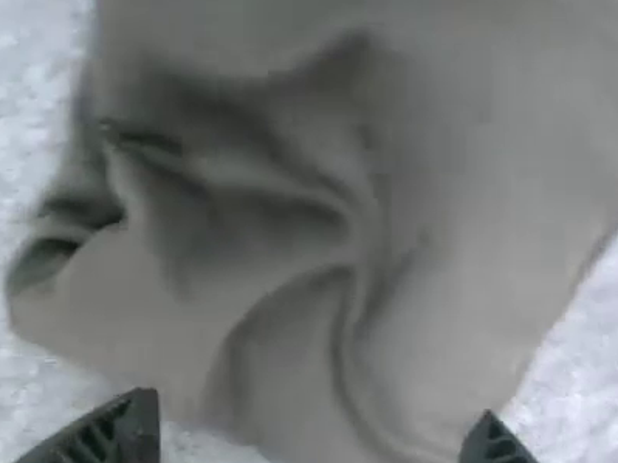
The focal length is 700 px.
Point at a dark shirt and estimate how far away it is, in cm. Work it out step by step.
Pixel: (349, 189)
Edges: (93, 26), (579, 283)
Size in pixels = √((579 - 93)² + (283 - 26)²) = 550 px
True size ≈ 15.7 cm
Depth = focal length · true size / size in pixels = 700 · 15.7 / 550 = 20.0 cm
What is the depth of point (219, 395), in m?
0.203
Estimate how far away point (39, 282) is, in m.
0.201
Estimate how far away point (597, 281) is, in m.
0.211
